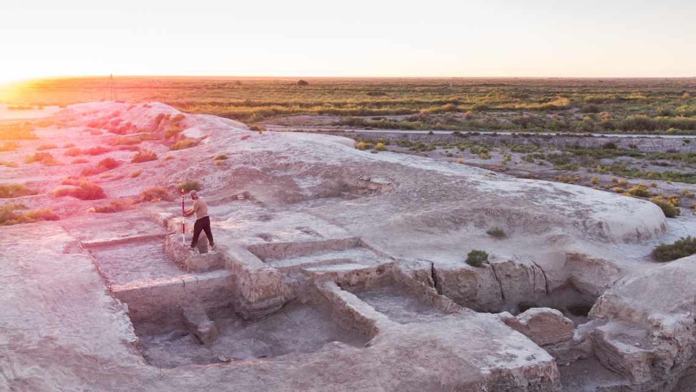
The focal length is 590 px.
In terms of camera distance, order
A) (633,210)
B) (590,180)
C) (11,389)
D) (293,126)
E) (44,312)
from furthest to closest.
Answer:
1. (293,126)
2. (590,180)
3. (633,210)
4. (44,312)
5. (11,389)

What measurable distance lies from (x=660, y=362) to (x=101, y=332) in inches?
337

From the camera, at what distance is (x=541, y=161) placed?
95.5 feet

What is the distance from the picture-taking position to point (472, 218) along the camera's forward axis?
14227 millimetres

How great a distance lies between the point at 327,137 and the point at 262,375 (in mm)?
19630

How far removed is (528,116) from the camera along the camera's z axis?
158ft

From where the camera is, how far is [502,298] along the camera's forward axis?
12.0 metres

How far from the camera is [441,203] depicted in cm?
1531

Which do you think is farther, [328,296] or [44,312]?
[328,296]

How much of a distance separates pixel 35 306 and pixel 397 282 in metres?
6.25

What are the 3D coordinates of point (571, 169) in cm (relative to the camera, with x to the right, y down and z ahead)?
(1011, -119, 2670)

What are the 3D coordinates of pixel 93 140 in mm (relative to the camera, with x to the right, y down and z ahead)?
(-14261, -3082, 33156)

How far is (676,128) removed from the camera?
41.6 metres

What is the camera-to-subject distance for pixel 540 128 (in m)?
44.3

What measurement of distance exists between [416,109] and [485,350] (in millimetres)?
50904

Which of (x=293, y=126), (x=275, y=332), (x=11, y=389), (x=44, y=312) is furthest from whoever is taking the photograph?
(x=293, y=126)

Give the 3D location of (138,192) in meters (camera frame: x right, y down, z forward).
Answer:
(-7.17, -0.13, 20.22)

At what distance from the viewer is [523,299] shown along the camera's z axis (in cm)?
1209

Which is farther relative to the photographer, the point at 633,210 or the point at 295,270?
the point at 633,210

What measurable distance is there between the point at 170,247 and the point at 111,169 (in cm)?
1411

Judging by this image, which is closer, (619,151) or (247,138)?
(247,138)

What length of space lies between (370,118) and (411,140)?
494 inches

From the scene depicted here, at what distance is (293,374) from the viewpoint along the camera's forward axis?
24.3ft
